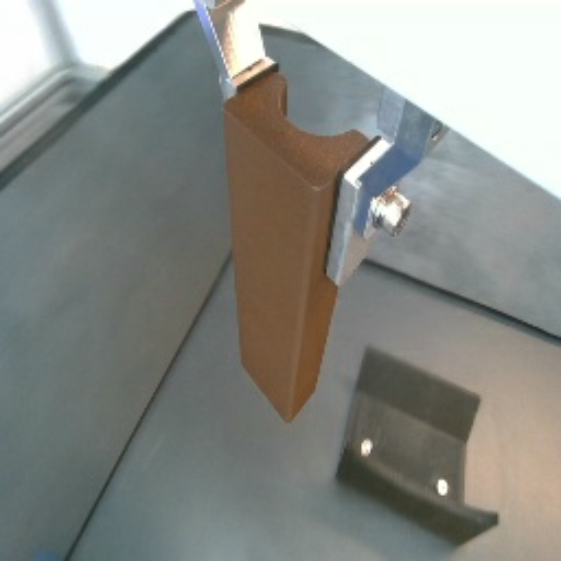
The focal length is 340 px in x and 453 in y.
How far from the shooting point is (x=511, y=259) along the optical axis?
42.4 cm

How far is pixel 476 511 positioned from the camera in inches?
10.60

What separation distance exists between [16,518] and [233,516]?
0.187m

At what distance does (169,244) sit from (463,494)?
37.5cm

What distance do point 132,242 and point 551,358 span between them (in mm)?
502

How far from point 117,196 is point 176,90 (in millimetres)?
141

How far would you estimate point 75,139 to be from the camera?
0.355 meters

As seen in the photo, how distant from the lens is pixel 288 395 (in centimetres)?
20.2

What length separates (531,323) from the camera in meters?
0.422

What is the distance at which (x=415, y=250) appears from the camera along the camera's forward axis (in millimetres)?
454

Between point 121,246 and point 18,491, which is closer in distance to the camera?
point 18,491

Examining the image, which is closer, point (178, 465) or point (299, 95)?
point (178, 465)

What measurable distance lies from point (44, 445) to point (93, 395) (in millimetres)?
50

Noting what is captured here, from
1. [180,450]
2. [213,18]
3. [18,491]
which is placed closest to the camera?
[213,18]

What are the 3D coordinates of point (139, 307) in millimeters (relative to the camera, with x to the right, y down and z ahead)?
(-151, 21, 384)

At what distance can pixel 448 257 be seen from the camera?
444 mm

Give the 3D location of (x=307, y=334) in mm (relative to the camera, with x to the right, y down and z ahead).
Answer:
(17, 19, 168)

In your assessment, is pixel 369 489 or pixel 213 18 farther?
pixel 369 489

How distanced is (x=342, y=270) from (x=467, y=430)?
30.4 cm

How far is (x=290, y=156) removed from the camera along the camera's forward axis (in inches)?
4.55

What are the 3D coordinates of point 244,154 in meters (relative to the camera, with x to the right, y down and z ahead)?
(-0.011, -0.037, 0.131)

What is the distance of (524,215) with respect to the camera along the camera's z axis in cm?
41.7

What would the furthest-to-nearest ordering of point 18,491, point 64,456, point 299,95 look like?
point 299,95 > point 64,456 > point 18,491
